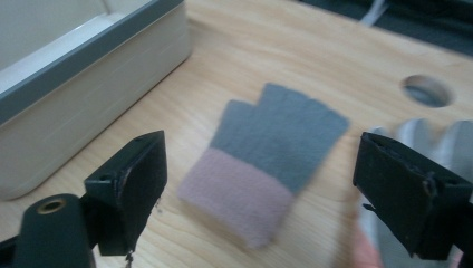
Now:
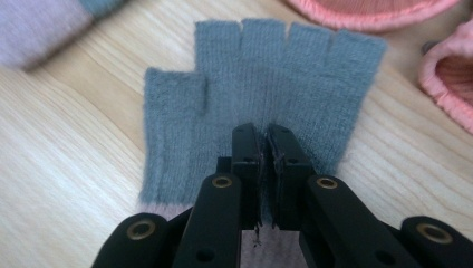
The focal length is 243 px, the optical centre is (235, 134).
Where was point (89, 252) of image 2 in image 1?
out of view
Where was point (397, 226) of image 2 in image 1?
out of view
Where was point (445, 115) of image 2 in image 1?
out of view
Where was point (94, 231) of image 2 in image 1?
out of view
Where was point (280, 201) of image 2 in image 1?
on the gripper
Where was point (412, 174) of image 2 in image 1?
out of view
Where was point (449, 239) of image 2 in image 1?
on the gripper
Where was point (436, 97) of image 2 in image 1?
out of view
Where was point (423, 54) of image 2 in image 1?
out of view
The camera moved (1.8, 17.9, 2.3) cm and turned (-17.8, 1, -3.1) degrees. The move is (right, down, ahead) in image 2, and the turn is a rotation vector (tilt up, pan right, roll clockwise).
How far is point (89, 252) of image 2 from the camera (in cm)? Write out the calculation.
Match in image 1: out of view, so can't triangulate
Estimated depth ≈ 11.3 cm
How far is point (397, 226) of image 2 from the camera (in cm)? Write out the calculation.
Match in image 1: out of view, so can't triangulate
Estimated depth ≈ 11.9 cm
